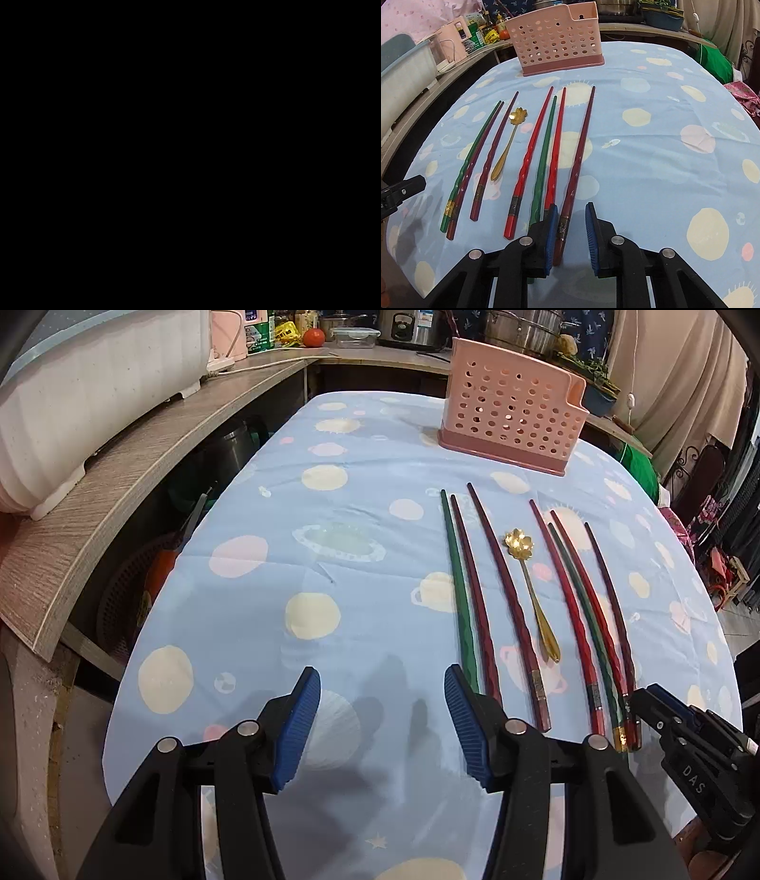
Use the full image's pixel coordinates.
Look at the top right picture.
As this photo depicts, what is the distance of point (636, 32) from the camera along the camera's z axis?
583 millimetres

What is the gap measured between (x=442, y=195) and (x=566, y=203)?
17.2 cm

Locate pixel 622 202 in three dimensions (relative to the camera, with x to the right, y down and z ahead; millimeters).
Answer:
(42, 39, 128)

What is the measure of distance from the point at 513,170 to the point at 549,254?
117mm

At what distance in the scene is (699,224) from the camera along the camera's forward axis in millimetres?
97

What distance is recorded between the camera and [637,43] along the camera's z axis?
0.424 metres

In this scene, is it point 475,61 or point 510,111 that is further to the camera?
point 475,61

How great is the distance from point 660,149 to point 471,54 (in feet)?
2.926

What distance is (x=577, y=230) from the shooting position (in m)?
0.120

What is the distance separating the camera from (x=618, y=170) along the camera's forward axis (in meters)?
0.148

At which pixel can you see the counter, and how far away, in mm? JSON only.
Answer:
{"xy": [652, 161], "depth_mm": 146}

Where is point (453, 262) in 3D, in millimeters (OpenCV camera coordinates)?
(-120, 106, 111)

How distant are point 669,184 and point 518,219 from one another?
137 mm

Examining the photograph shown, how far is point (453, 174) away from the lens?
0.620ft

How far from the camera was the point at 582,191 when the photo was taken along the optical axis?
0.142 m

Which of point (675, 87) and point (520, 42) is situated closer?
point (675, 87)

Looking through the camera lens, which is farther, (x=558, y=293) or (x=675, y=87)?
(x=675, y=87)

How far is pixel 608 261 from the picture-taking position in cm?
6.3

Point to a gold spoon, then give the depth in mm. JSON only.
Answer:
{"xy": [506, 148], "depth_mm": 198}
